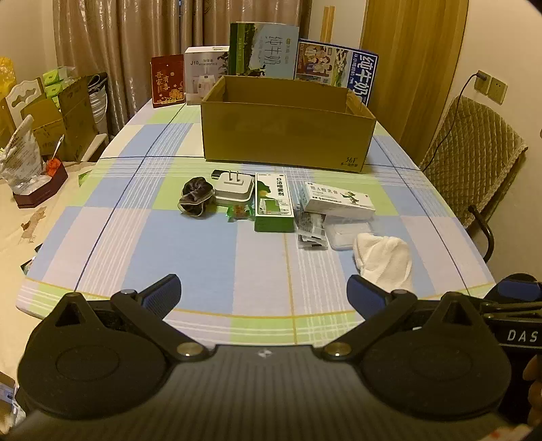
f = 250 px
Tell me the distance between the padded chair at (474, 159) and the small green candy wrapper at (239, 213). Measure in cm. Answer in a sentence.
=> The distance separating the padded chair at (474, 159) and the small green candy wrapper at (239, 213) is roughly 92.4 cm.
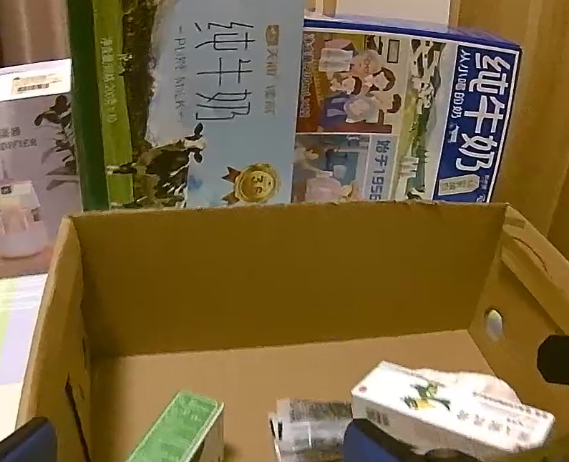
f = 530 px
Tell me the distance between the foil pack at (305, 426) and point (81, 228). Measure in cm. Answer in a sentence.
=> The distance separating the foil pack at (305, 426) and point (81, 228) is roughly 19.6 cm.
